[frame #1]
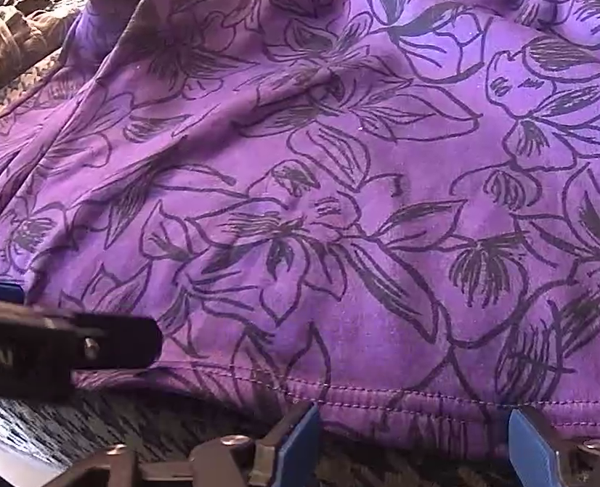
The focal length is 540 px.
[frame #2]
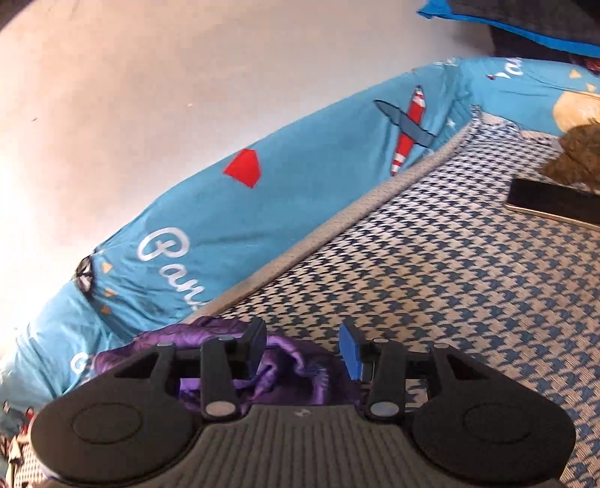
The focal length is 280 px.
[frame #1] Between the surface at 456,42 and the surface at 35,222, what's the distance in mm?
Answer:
248mm
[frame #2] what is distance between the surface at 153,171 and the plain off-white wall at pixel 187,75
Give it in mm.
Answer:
179mm
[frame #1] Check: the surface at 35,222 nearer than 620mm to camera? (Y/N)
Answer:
Y
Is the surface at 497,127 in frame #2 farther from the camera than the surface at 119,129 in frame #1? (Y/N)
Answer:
Y
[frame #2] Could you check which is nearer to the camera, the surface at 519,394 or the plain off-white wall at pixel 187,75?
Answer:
The surface at 519,394
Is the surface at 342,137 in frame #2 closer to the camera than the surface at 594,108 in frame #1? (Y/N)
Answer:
N
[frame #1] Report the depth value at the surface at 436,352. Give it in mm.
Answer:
165mm
